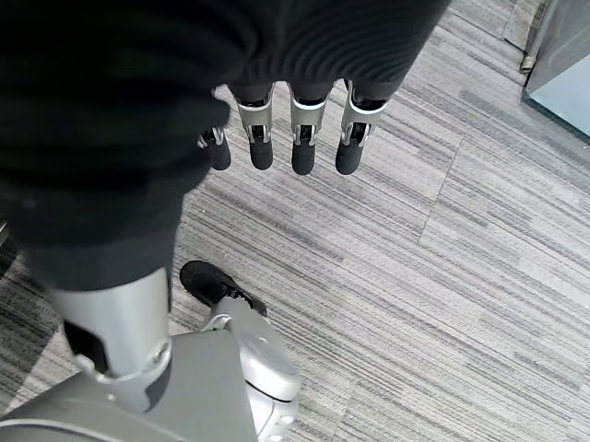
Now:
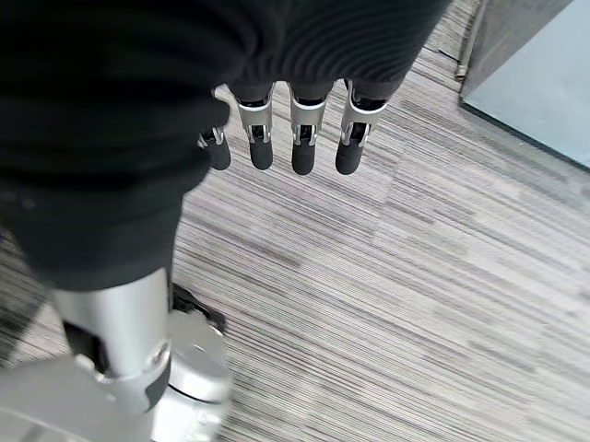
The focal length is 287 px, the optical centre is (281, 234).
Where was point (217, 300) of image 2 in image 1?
[258, 288]
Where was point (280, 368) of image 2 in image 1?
[317, 362]
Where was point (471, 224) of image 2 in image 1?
[526, 229]
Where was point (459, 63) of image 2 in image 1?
[526, 54]
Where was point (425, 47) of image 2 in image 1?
[489, 34]
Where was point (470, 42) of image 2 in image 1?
[540, 32]
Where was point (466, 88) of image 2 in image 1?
[532, 83]
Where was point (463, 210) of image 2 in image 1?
[518, 214]
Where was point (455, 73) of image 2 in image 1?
[521, 64]
